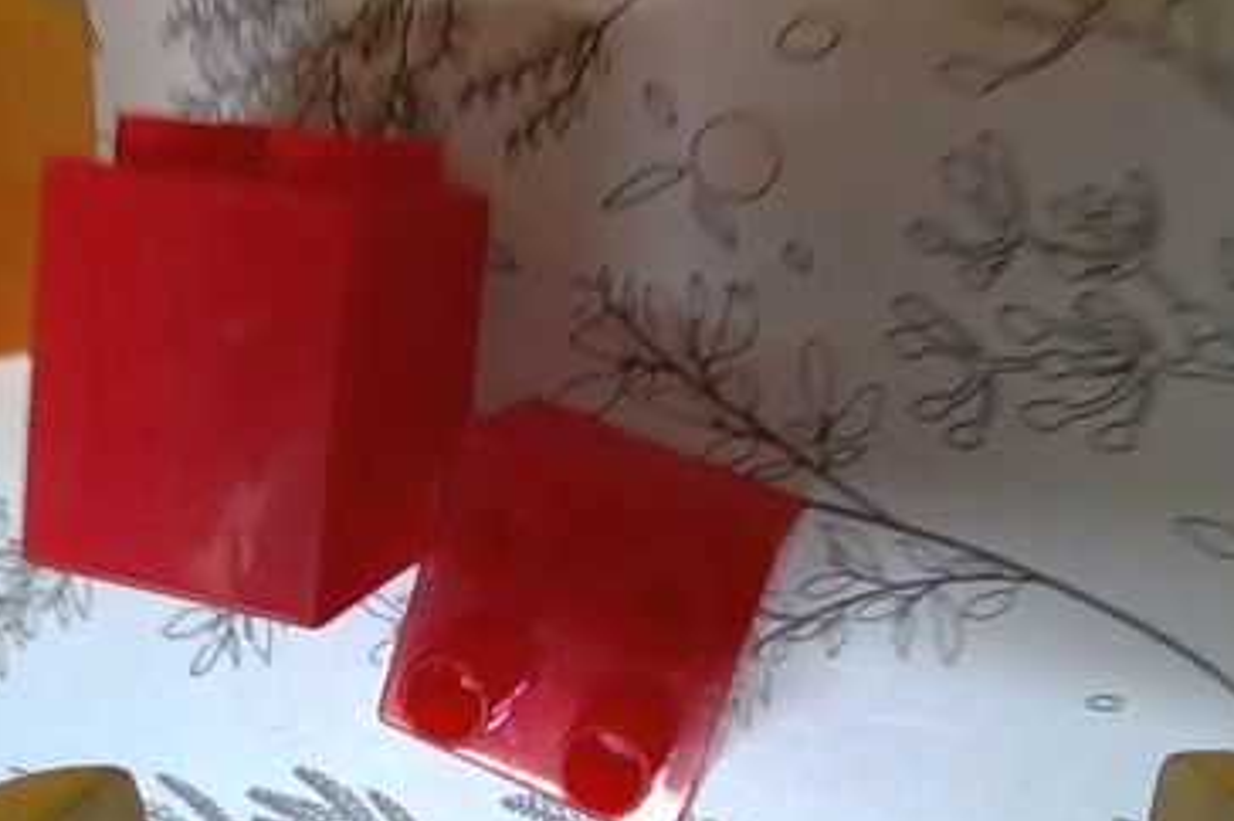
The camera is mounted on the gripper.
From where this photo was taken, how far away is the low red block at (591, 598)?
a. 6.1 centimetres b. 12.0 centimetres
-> b.
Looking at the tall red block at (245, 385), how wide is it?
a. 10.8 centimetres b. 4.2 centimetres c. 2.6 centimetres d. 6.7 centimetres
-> b.
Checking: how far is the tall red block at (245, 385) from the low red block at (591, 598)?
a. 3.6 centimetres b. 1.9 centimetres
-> a.
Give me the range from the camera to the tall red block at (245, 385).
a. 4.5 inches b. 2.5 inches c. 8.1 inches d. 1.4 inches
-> a.
